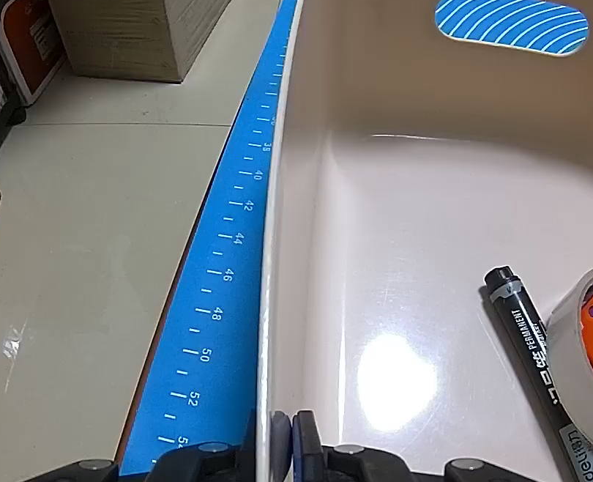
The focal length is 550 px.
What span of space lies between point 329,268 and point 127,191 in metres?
0.692

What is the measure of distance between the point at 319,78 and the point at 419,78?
0.062 meters

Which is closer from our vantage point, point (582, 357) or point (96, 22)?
point (582, 357)

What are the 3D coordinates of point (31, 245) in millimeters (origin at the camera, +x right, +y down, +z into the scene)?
(-425, 0, 806)

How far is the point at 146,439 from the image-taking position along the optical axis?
20.3 centimetres

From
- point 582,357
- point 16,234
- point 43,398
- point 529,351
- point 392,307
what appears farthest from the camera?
point 16,234

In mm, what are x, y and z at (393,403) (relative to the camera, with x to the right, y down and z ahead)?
(40, 65, 212)

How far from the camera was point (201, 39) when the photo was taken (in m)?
1.044

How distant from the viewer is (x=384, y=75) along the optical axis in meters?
0.266

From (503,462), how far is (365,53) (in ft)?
0.640

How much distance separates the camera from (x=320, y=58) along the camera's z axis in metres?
0.225

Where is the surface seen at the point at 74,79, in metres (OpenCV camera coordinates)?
(-0.454, -0.342, 1.031)

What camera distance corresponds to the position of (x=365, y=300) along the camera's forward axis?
23.8cm

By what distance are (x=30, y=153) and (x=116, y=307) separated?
388 mm

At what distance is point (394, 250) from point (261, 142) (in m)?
0.089

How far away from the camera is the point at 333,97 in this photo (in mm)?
263

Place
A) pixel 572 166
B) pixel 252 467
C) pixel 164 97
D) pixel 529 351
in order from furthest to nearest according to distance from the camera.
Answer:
pixel 164 97
pixel 572 166
pixel 529 351
pixel 252 467

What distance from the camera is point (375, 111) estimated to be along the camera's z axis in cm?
27.9

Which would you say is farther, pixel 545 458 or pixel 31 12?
pixel 31 12

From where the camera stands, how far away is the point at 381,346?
0.225 meters

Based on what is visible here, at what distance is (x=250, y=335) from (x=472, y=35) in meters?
0.266

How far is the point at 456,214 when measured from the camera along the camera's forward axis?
0.266m

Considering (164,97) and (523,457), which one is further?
(164,97)
